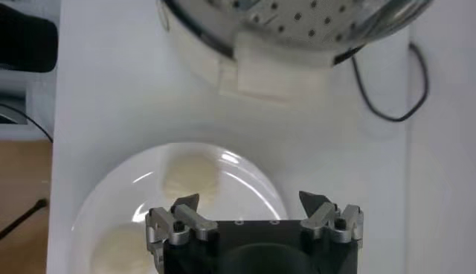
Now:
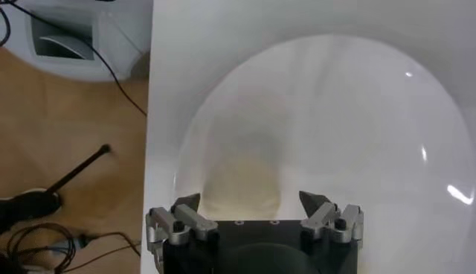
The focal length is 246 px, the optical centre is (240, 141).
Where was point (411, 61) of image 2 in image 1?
[236, 154]
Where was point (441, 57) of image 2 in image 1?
[264, 145]
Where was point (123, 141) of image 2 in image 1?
hidden
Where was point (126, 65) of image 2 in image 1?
hidden
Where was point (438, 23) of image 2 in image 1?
[259, 124]
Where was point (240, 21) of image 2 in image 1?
[119, 133]
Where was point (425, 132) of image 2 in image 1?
[255, 197]
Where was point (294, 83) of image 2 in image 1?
[158, 173]
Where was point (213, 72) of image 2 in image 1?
[101, 168]
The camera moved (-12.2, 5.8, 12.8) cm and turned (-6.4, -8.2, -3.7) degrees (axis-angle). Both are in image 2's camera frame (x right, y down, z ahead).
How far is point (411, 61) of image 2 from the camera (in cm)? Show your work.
Same point in image 1: (236, 154)
Lens distortion: small
With the camera's turn undone = (236, 154) rotated by (6.4, 8.2, 3.7) degrees = (271, 127)
Parallax in x = 271 − 411 = -140 px
Pixels from centre = 271 − 240 = 31 px
Depth = (focal length × move right − pixels from centre × move ahead) ÷ parallax = (246 × (-12.2) − 31 × 12.8) ÷ (-140) = (-3001.2 − 396.8) ÷ (-140) = -3398 ÷ (-140) = 24.3 cm
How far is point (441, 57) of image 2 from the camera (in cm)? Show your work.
Same point in image 1: (264, 145)
Lens distortion: small
With the camera's turn undone = (264, 145) rotated by (6.4, 8.2, 3.7) degrees = (301, 120)
Parallax in x = 301 − 441 = -140 px
Pixels from centre = 301 − 240 = 61 px
Depth = (focal length × move right − pixels from centre × move ahead) ÷ parallax = (246 × (-12.2) − 61 × 12.8) ÷ (-140) = (-3001.2 − 780.8) ÷ (-140) = -3782 ÷ (-140) = 27.0 cm
